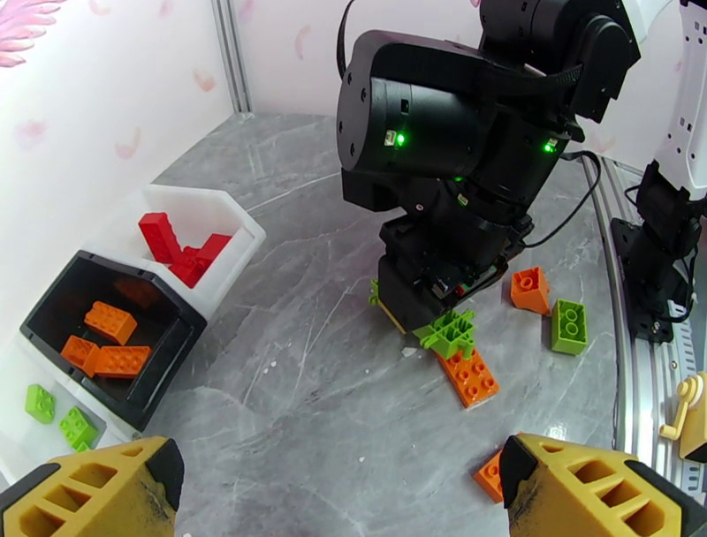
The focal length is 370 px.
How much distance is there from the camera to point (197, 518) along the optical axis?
8.87 inches

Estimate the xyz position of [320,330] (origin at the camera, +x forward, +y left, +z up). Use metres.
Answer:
(0.339, 0.021, -0.046)

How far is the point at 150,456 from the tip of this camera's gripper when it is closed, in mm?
53

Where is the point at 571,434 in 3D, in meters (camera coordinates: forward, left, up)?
(0.245, -0.192, -0.130)

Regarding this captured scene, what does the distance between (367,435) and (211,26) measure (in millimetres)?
784

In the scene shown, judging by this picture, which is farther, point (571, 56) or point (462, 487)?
point (462, 487)

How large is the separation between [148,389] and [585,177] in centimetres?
65.4

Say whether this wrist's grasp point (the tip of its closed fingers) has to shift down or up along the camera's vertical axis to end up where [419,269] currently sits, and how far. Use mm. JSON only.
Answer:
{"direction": "up", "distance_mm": 55}

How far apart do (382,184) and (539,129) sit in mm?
137

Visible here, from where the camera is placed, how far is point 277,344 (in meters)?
0.333

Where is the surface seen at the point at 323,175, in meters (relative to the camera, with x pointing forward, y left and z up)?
(0.512, 0.029, 0.149)

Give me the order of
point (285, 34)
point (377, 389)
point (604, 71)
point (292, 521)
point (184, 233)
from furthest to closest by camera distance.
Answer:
point (285, 34), point (184, 233), point (377, 389), point (292, 521), point (604, 71)

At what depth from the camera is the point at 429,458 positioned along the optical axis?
9.93 inches

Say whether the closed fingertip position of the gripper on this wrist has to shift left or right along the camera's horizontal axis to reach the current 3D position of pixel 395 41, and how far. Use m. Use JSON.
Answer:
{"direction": "right", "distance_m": 0.019}

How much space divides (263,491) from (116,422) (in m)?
0.130

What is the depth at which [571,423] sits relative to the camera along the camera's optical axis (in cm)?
25.1

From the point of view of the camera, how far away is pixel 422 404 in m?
0.283

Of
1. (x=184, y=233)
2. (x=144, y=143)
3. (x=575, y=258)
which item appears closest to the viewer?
(x=575, y=258)

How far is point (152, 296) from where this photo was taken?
309 mm

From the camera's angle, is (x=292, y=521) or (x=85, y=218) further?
(x=85, y=218)

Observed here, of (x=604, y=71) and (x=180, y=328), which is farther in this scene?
(x=180, y=328)

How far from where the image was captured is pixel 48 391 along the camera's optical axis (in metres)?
0.276

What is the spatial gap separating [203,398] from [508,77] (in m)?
0.323

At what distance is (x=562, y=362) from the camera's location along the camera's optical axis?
0.953 ft

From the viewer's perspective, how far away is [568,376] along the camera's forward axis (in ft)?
0.920

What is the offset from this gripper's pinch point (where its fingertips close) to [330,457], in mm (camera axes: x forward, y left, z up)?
(170, 13, -87)

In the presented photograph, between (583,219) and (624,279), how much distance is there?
4.36 inches
